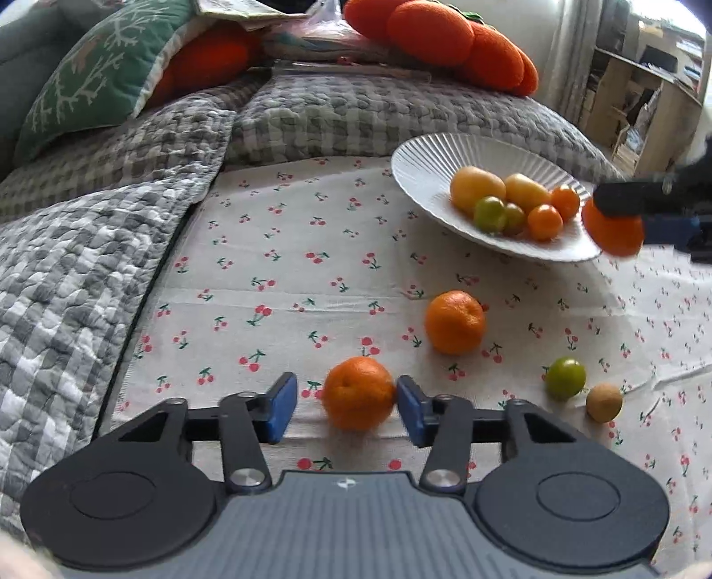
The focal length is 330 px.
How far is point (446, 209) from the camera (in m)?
0.264
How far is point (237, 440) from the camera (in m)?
0.074
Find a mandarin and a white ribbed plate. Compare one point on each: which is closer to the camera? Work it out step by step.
Mandarin: at (456, 322), depth: about 18.0 cm
White ribbed plate: at (426, 161), depth: about 29.4 cm
Compare the depths: 18.0 < 29.4
Closer: mandarin
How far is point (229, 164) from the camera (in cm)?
34.4
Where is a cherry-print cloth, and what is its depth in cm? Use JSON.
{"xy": [305, 266], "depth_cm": 24.7}
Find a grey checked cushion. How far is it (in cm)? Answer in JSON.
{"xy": [297, 117], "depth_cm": 32.7}
